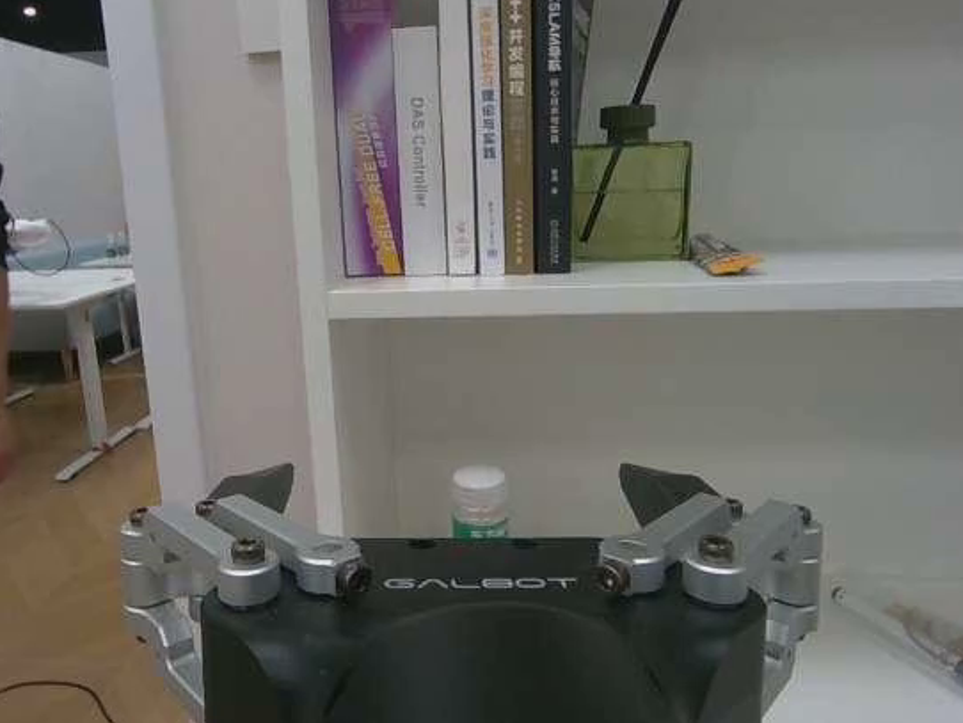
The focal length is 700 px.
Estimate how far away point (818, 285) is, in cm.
41.9
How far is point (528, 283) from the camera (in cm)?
45.3
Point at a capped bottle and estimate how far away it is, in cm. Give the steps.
Location: (477, 500)
Edge pixels: (452, 502), (505, 502)
Size in the image = 505 - 452 = 53 px
Actual size ~ 3.8 cm
Depth = focal length * actual size / size in the image = 700 * 3.8 / 53 = 50.2 cm
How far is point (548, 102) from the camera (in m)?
0.464
